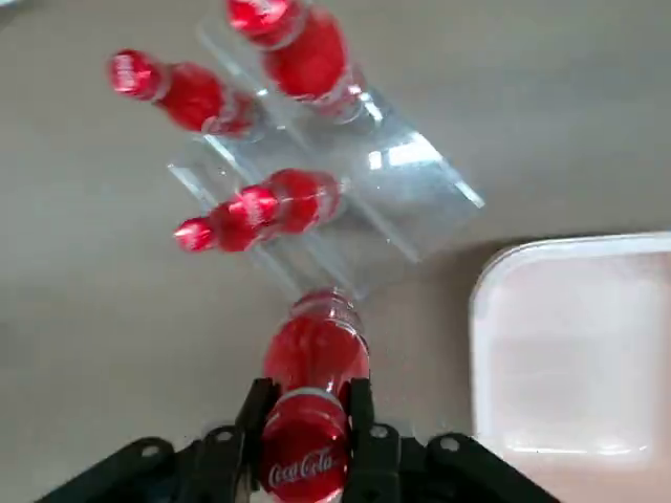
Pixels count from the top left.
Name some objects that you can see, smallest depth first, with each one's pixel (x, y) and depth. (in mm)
white plastic tray: [571, 337]; 477 mm
clear plastic holder: [403, 200]; 494 mm

